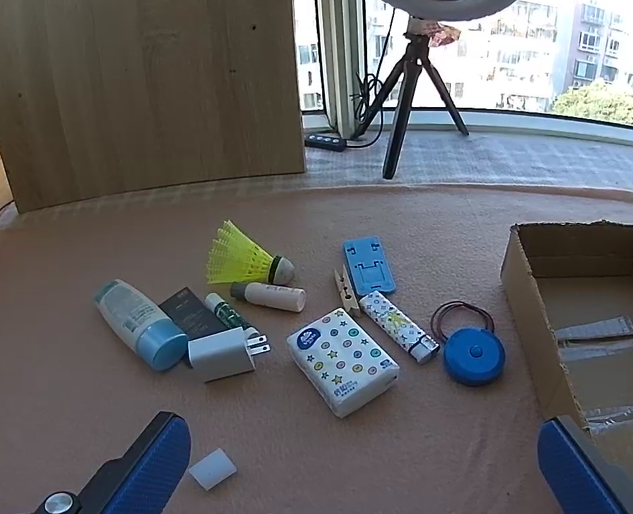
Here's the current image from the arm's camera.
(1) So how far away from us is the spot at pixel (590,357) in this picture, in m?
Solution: 0.286 m.
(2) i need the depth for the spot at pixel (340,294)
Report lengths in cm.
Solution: About 38.3 cm.
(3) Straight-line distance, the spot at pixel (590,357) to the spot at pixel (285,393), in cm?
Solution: ~25.8 cm
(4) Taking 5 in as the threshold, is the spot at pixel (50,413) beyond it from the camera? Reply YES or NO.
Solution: YES
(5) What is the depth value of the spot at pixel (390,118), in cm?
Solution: It's roughly 64.3 cm from the lens.
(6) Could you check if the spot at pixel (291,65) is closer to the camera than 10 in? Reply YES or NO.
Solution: NO
